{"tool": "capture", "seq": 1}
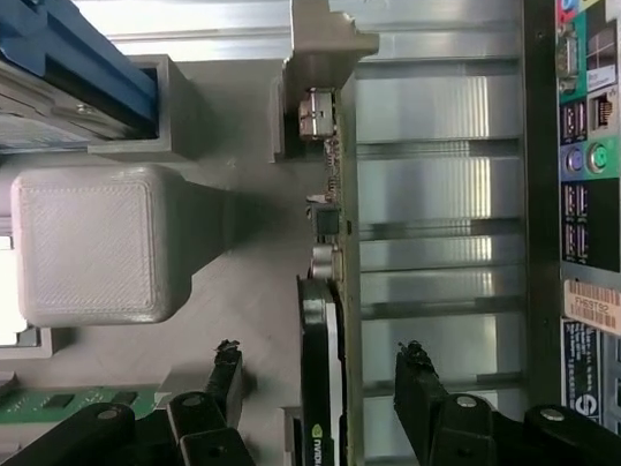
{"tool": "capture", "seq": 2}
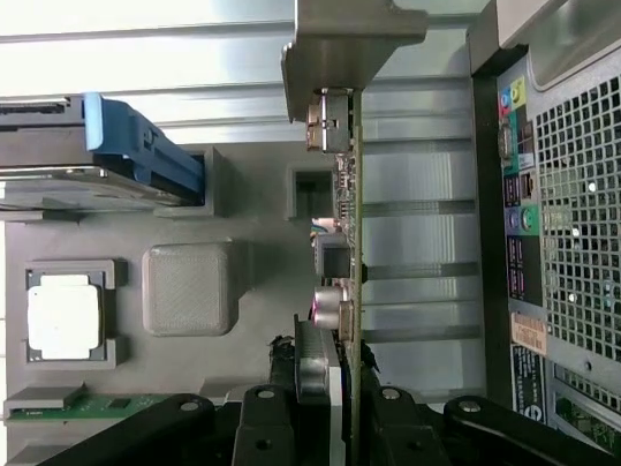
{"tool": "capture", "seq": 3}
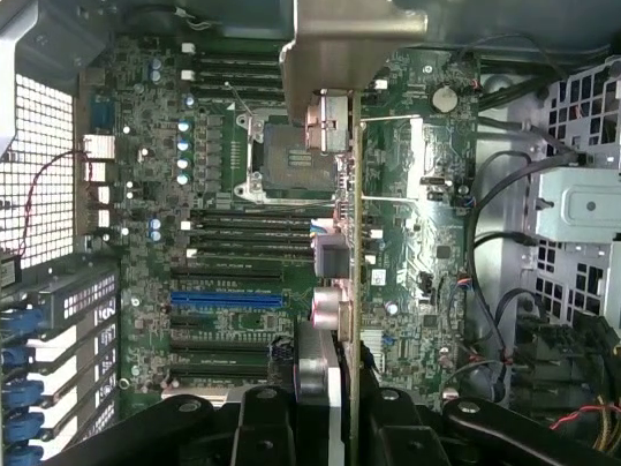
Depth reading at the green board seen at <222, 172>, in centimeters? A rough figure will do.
It's about 36 cm away.
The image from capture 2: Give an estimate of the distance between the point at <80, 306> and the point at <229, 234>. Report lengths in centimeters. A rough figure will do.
They're about 10 cm apart.
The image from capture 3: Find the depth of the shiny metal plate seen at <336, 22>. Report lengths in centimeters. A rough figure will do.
Approximately 9 cm.
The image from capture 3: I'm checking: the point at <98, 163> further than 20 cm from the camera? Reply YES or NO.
YES.
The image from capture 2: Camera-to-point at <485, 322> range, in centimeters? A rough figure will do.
About 28 cm.
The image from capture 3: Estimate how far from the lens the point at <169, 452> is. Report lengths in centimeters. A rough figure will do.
That's 9 cm.
